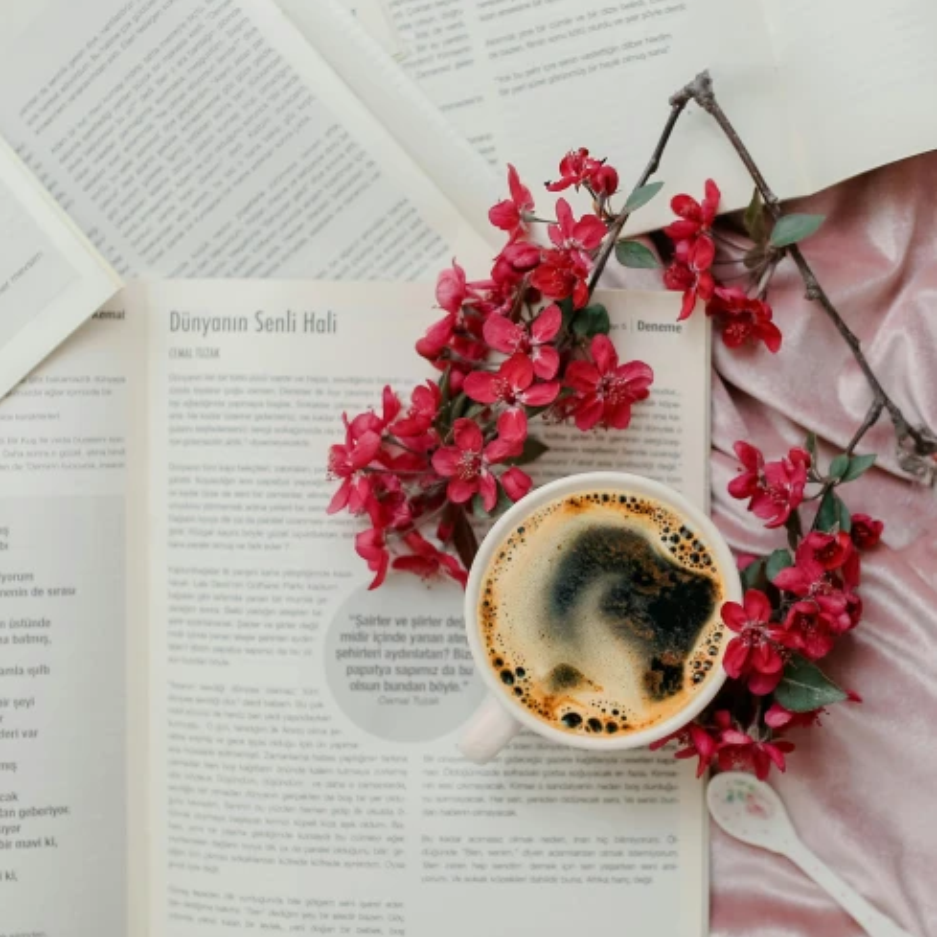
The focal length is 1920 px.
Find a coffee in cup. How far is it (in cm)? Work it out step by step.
Position in the image: (604, 612)
Edge pixels: (508, 696), (696, 529)
Size in the image = √((696 - 508)² + (696 - 529)²) = 251 px
Real size ≈ 7.4 cm
Distance = focal length · real size / size in the image = 1920 · 7.4 / 251 = 56.6 cm
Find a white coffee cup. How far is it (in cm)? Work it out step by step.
Position in the image: (510, 709)
Edge pixels: (483, 763), (663, 487)
Size in the image = √((663 - 483)² + (763 - 487)²) = 330 px
Real size ≈ 9.7 cm
Distance = focal length · real size / size in the image = 1920 · 9.7 / 330 = 56.4 cm
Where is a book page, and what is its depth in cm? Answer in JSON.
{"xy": [202, 106], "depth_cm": 61.2}
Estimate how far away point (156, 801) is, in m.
0.603
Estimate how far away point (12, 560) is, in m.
0.598
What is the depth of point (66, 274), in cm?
59.8
